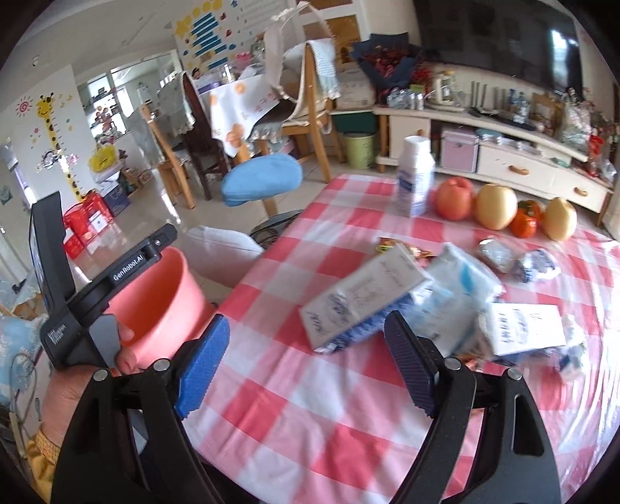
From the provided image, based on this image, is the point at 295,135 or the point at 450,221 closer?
the point at 450,221

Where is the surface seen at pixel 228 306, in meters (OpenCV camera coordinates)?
(-0.105, 0.070, 0.303)

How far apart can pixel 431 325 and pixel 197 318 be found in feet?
0.955

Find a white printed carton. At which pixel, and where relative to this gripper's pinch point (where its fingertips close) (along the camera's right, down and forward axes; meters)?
[364, 294], offset (0.052, 0.001, 0.086)

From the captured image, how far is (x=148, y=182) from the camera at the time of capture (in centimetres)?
270.1

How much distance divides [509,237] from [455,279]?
0.665 ft

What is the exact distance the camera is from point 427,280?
0.192 meters

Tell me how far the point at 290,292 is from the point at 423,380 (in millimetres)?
241

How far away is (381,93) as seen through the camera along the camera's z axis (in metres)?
1.112

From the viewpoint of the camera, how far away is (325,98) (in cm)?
113.5

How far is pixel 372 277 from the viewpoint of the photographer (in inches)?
8.72

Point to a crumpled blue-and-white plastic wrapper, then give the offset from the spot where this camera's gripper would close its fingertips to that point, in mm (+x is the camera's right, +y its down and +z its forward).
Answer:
(460, 287), offset (156, -2, 76)

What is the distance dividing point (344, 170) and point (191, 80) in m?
1.108

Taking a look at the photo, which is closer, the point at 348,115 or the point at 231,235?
the point at 231,235

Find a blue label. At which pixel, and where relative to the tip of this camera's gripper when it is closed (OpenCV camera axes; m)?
(417, 178), offset (0.165, -0.149, 0.191)

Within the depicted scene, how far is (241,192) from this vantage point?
26.83 inches

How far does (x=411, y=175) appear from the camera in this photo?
32.4 cm

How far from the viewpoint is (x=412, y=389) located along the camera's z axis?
2.95 inches

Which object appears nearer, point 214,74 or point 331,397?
point 331,397

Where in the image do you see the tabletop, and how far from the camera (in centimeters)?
(348,387), 20.0 centimeters

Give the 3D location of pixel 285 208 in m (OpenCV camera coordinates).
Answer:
(-0.121, -0.253, 1.312)
